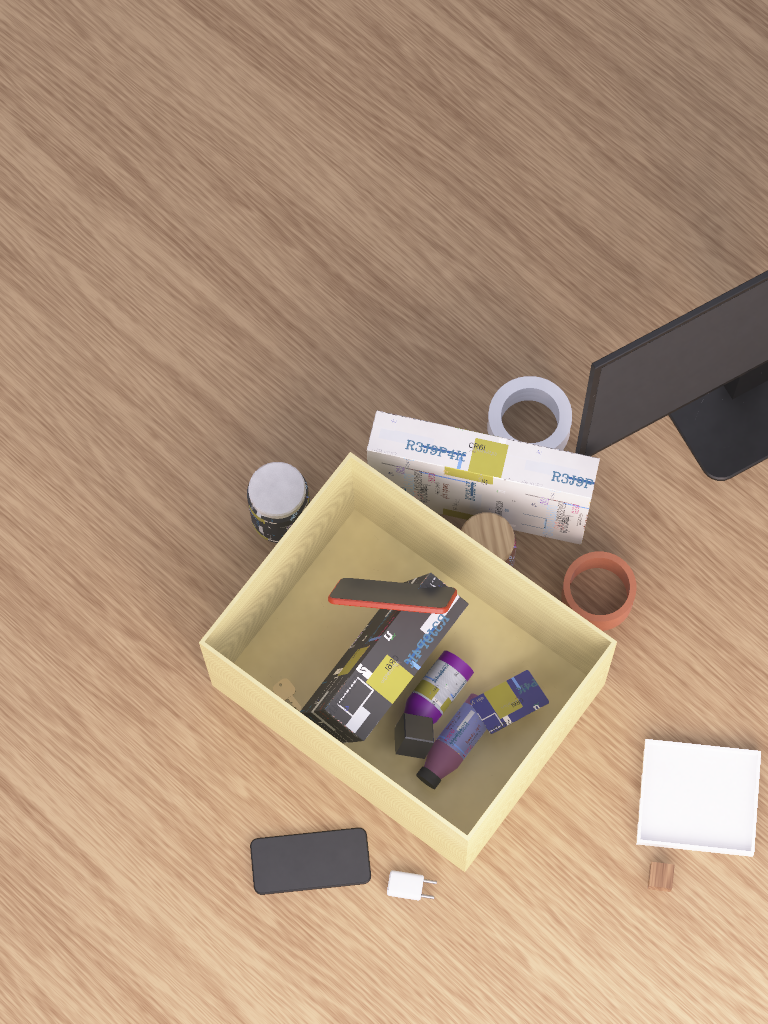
**Question:** depth of the card located at [509, 701]
**Answer:** 3.31 meters

**Question:** Estimate the real-world distance between the block located at [660, 876] and the card located at [509, 701].
**Answer:** 0.29 meters

**Question:** Looking at this photo, what's the depth of the tray located at [698, 797]?
**Answer:** 3.32 meters

